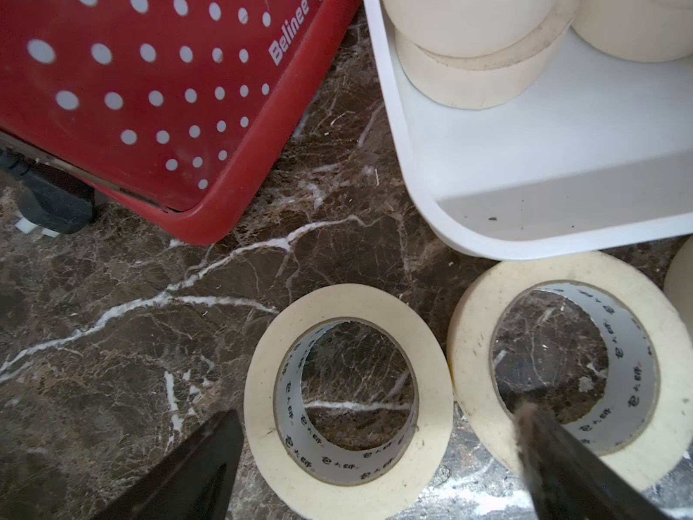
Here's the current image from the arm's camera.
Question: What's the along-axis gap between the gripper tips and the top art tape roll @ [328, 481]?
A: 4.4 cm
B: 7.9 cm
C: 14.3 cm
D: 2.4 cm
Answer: D

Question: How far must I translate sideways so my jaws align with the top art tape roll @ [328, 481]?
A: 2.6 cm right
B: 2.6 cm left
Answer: B

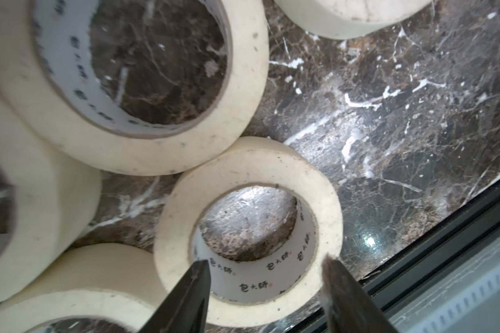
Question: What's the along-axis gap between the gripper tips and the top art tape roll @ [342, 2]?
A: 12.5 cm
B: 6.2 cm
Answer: B

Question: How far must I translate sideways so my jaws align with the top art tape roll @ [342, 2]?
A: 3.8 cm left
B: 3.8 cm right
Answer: B

